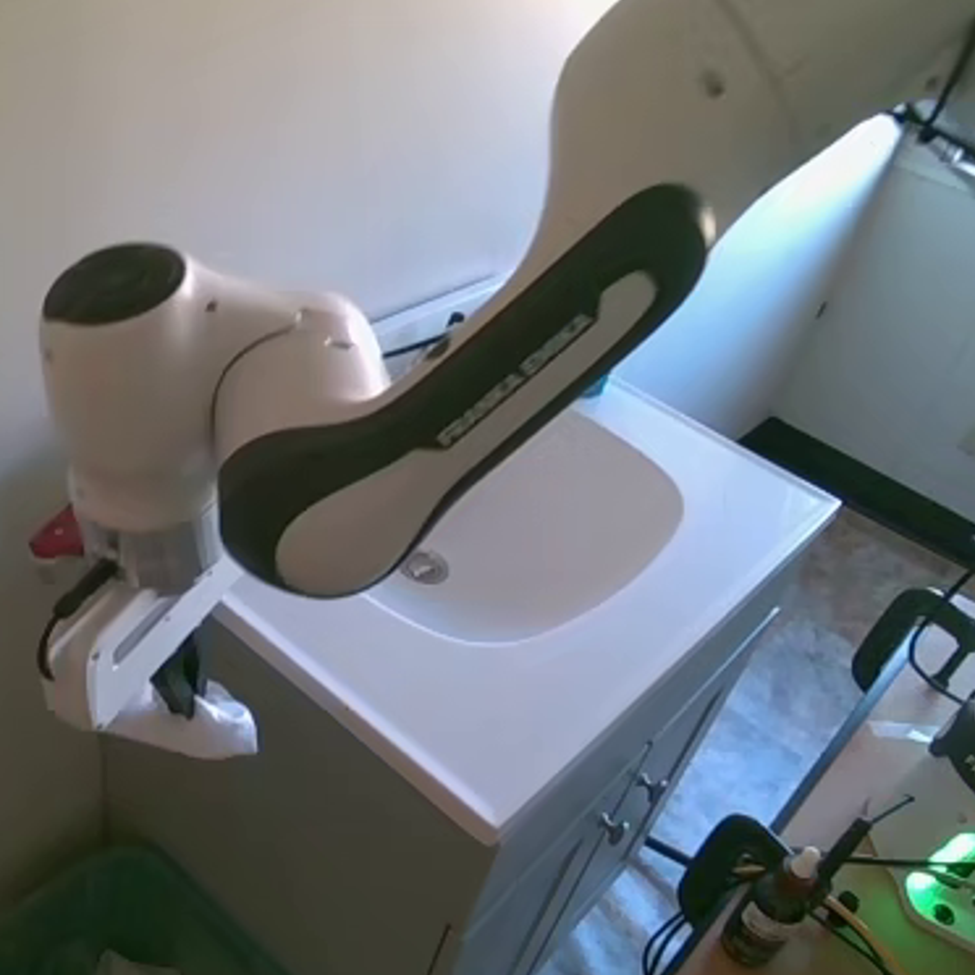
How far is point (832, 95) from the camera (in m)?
0.43
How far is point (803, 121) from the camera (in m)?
0.44
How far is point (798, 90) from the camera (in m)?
0.43
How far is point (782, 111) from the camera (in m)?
0.43
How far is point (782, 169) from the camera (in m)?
0.46
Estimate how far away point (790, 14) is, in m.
0.42
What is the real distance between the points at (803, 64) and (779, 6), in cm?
2.4
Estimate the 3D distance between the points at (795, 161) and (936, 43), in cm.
6.9
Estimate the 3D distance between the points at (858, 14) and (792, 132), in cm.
4.7
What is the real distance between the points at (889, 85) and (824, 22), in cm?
5.0
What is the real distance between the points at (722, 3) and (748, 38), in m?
0.02
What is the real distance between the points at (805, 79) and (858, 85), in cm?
2.6
